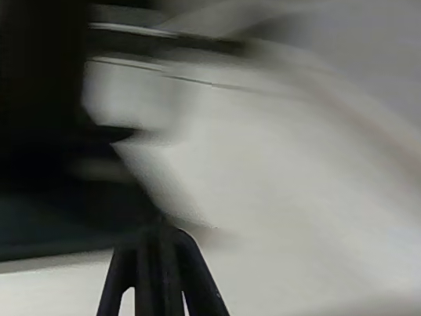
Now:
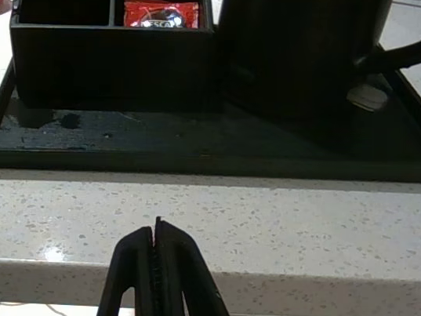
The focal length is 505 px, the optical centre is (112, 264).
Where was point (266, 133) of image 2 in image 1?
[21, 214]
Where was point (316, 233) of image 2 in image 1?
[72, 314]
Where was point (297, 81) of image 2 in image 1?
[45, 162]
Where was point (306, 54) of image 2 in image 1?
[49, 138]
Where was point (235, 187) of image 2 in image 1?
out of view
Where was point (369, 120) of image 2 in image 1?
[111, 194]
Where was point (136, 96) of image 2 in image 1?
out of view
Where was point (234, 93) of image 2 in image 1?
out of view
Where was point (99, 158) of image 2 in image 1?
out of view
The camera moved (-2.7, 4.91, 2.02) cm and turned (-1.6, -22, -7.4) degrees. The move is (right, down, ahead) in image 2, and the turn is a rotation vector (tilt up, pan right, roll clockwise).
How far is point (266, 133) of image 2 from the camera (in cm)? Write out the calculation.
Same point in image 1: (21, 214)
Lens distortion: small
Corrected for the turn = (21, 214) rotated by (1.6, 22, 7.4) degrees = (225, 200)
Disparity in y = 200 - 133 = 67 px
Pixels from centre = 200 - 264 = -64 px
Depth = (focal length * move down - pixels from centre * move ahead) / disparity = (505 * 4.91 - (-64) * 2.02) / 67 = (2479.55 - (-129.28)) / 67 = 2608.83 / 67 = 38.9 cm
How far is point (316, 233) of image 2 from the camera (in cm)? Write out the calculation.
Same point in image 1: (72, 314)
Lens distortion: small
Corrected for the turn = (72, 314) rotated by (1.6, 22, 7.4) degrees = (265, 309)
Disparity in y = 309 - 233 = 76 px
Pixels from centre = 309 - 264 = 45 px
Depth = (focal length * move down - pixels from centre * move ahead) / disparity = (505 * 4.91 - 45 * 2.02) / 76 = (2479.55 - 90.9) / 76 = 2388.65 / 76 = 31.4 cm
